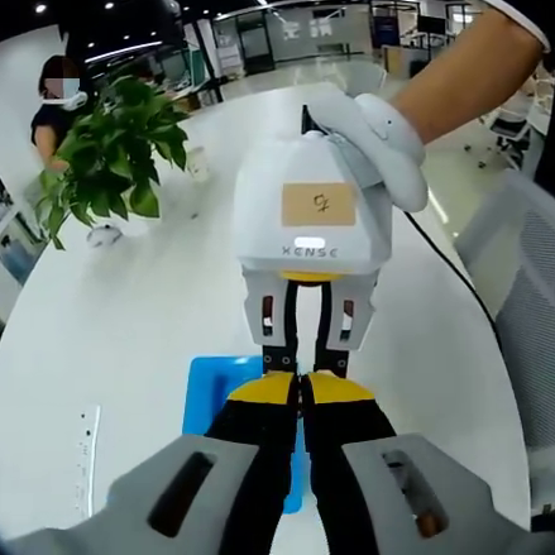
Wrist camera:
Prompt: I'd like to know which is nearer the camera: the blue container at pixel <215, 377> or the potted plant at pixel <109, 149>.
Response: blue container

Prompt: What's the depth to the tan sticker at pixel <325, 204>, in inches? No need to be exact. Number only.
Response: 4

